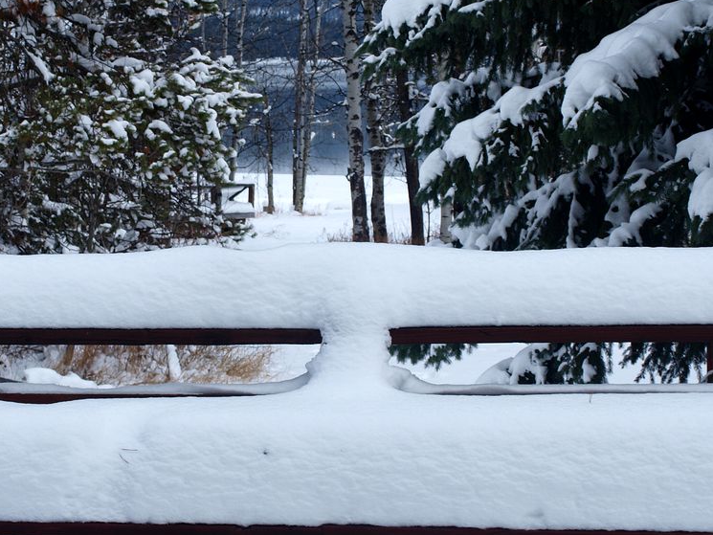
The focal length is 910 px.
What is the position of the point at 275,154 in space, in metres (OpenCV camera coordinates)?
(-3.25, -4.51, 35.87)

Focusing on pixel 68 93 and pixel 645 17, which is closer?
pixel 645 17

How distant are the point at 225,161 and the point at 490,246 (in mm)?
4293

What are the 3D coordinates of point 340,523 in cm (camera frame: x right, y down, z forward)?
(-4, 52, 191)

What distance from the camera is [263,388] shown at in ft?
7.78

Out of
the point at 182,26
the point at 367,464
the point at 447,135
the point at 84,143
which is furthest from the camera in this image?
the point at 182,26

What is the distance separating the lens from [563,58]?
14.9 feet

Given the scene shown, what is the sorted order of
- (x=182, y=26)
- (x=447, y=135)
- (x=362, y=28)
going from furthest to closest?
(x=362, y=28), (x=182, y=26), (x=447, y=135)

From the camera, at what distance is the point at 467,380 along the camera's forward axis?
9182 mm

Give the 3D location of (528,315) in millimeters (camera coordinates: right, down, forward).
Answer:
(398, 109, 2178)

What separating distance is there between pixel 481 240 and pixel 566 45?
3.70ft

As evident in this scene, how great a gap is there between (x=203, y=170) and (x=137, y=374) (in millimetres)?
2276

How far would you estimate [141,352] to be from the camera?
9.44 meters

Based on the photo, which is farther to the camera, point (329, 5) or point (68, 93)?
point (329, 5)

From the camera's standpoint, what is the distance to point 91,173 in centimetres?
820

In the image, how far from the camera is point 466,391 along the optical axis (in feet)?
7.48

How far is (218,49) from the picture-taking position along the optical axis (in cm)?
2786

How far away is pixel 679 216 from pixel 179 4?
6448 mm

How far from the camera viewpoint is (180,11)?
42.8 ft

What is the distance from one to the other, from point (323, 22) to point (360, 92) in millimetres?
15913

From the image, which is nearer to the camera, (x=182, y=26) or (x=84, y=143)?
(x=84, y=143)

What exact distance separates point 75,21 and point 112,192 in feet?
5.60

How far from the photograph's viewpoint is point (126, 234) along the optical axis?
30.6 feet
